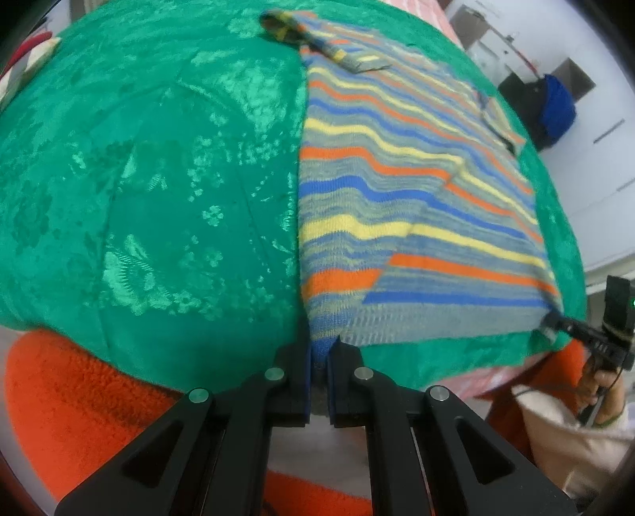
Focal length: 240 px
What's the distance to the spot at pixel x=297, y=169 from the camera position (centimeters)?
15.8 centimeters.
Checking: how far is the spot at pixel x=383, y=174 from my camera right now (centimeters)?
16.0 centimeters.
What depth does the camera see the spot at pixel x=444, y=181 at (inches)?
6.7 inches.
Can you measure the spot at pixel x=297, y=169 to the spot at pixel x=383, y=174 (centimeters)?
6.0 centimeters.
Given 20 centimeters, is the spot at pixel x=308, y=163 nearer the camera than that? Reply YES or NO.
YES.
